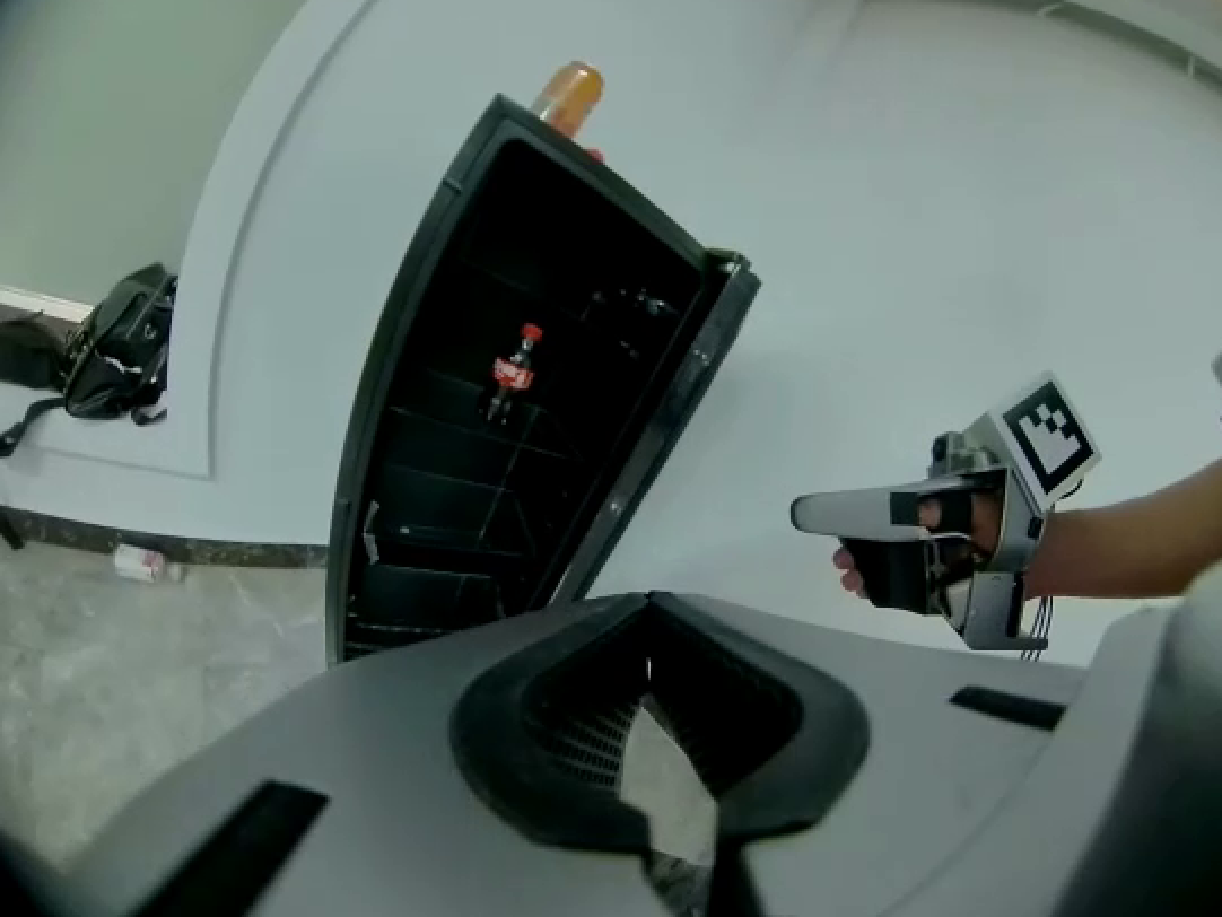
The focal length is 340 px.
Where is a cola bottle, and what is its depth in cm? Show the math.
Location: (511, 371)
Edges: (494, 423), (530, 323)
Size in the image = √((530 − 494)² + (423 − 323)²) = 106 px
Real size ≈ 16.6 cm
Depth = focal length × real size ÷ size in the image = 340 × 16.6 ÷ 106 = 53.2 cm
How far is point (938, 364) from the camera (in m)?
0.581
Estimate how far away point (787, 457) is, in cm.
74.2
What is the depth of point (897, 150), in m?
0.632
